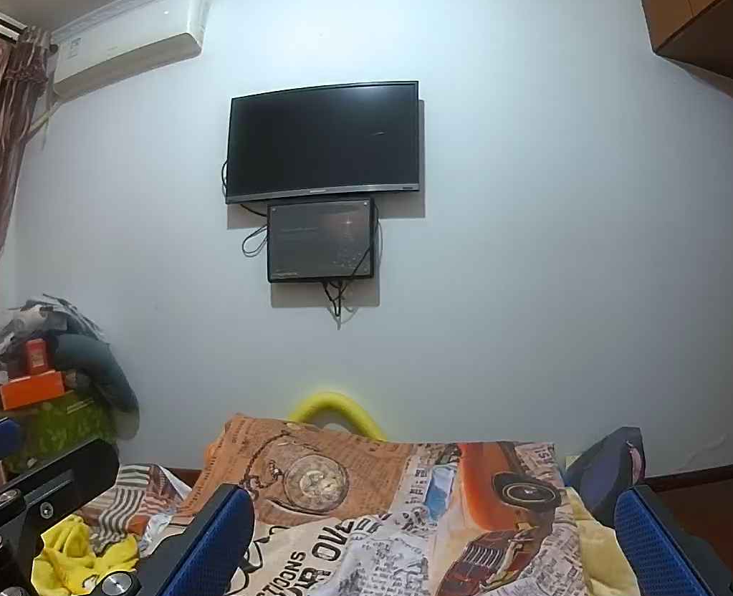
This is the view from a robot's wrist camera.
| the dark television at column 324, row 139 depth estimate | 1.57 m |
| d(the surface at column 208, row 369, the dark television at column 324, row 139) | 1.00 m |
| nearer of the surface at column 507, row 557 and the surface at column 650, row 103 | the surface at column 507, row 557 |
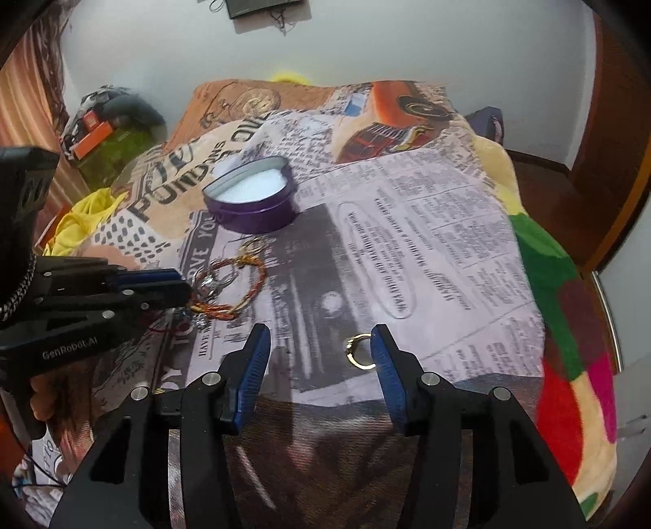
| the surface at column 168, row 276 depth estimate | 0.15 m |
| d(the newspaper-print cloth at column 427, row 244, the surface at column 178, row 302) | 0.18 m |
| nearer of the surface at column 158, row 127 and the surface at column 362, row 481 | the surface at column 362, row 481 |
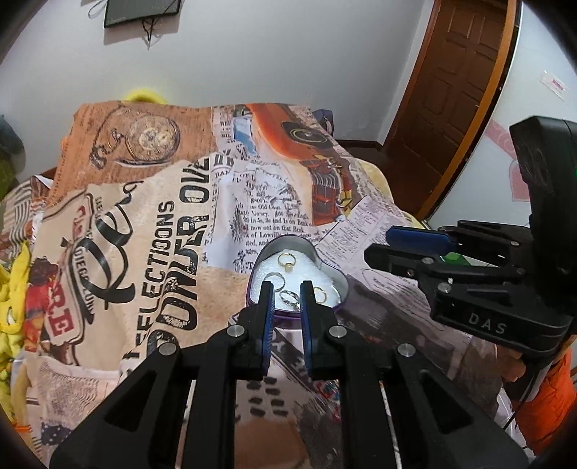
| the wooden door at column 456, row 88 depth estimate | 1.10 m |
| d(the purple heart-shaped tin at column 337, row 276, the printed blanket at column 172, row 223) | 0.21 m |
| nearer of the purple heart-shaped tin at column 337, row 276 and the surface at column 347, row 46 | the purple heart-shaped tin at column 337, row 276 |
